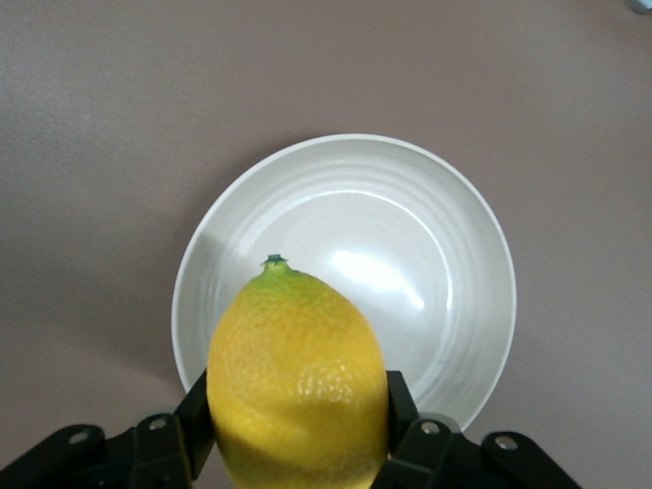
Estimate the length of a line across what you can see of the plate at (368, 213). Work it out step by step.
Real size ≈ 18.9 cm
Edge pixels: (187, 249), (515, 295)
Apparent size = √((515 - 187)² + (295 - 249)²) = 331 px
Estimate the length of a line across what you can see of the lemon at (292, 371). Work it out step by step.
Real size ≈ 5.7 cm
Edge pixels: (207, 371), (384, 371)
Apparent size = 384 - 207 = 177 px
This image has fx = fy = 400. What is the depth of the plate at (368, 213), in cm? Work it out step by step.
Distance from the camera = focal length · real size / apparent size = 400 · 18.9 / 331 = 22.8 cm
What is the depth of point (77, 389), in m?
0.208
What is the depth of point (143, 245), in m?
0.212
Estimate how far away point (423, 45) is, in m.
0.243
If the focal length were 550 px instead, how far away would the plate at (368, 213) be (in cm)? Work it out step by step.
Distance from the camera = focal length · real size / apparent size = 550 · 18.9 / 331 = 31.4 cm
